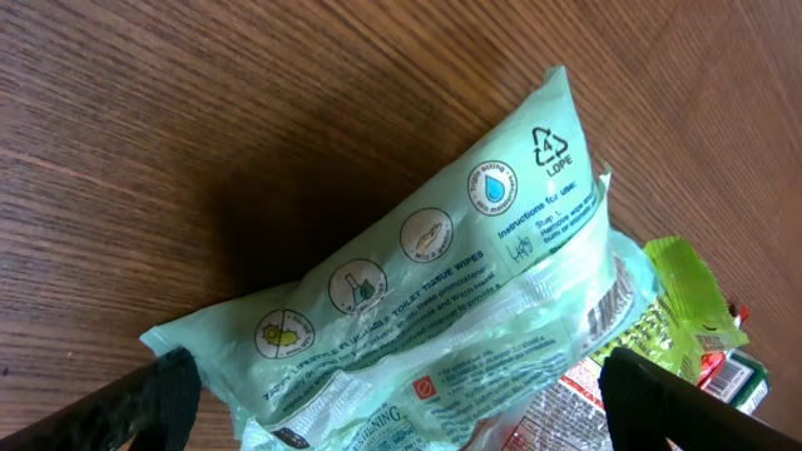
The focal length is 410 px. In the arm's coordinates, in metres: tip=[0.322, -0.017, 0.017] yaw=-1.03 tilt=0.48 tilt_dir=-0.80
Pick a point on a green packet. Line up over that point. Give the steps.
Green packet: at (686, 330)
Spot straight below the gripper: (398, 370)
Gap right in the picture ≈ 0.163 m
Gap up in the picture ≈ -0.047 m, after correcting for the viewing angle (in raw pixels, the point is above the landing spot)
Picture right, in the arm's axes = (cos(yaw), sin(yaw)) = (cos(-1.03), sin(-1.03)) = (0.515, -0.857)
Picture up, in the arm's axes = (-sin(yaw), cos(yaw)) = (0.857, 0.515)
Move = gap right · picture right + gap up · picture up = 0.163 · (0.515, -0.857) + (-0.047) · (0.857, 0.515) = (0.044, -0.164) m
Goal = tip + move = (0.322, -0.017) + (0.044, -0.164) = (0.366, -0.181) m
Length of the move = √(0.044² + (-0.164)²) = 0.170 m
Lined up before the move (within 0.02 m)? 0.170 ≥ 0.02, so no
